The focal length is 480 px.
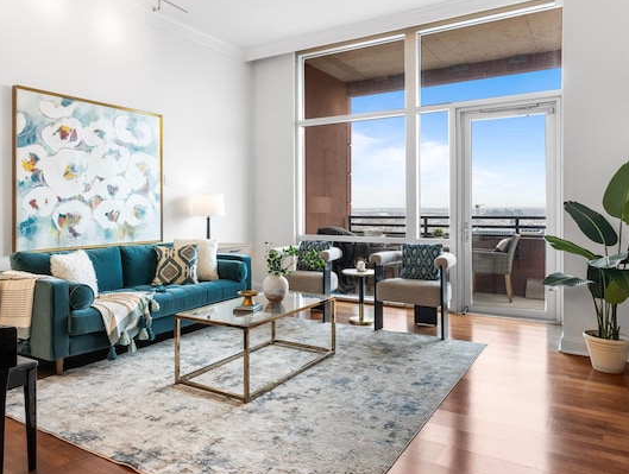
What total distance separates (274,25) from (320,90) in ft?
3.40

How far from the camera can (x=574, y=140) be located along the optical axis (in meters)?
3.83

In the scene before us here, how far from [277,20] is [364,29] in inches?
39.8

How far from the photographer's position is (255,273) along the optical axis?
656 centimetres

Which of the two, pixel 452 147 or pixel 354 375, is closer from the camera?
pixel 354 375

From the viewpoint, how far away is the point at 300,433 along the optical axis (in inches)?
95.4

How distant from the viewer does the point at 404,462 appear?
2.17 metres

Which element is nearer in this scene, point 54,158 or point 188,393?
point 188,393

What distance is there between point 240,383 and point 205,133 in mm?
3553

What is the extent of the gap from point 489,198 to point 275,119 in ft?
9.55

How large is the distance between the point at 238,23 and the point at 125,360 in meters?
3.91

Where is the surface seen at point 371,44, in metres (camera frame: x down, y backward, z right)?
(-2.33, -5.88, 0.69)

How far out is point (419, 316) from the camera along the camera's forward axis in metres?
4.80

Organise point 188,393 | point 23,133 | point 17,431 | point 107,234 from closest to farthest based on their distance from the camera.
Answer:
point 17,431 → point 188,393 → point 23,133 → point 107,234

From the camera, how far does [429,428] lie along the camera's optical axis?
2519mm

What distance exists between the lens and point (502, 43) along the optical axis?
16.9ft

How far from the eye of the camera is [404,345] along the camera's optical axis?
158 inches

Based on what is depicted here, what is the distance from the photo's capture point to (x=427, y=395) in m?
2.94

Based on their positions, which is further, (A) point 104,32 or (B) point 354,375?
(A) point 104,32

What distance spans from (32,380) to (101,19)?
372cm

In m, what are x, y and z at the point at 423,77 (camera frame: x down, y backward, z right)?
(-1.82, -5.57, 1.25)

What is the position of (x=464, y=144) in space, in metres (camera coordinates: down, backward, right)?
(-1.02, -5.37, 1.64)

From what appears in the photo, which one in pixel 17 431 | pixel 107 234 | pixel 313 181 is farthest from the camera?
pixel 313 181
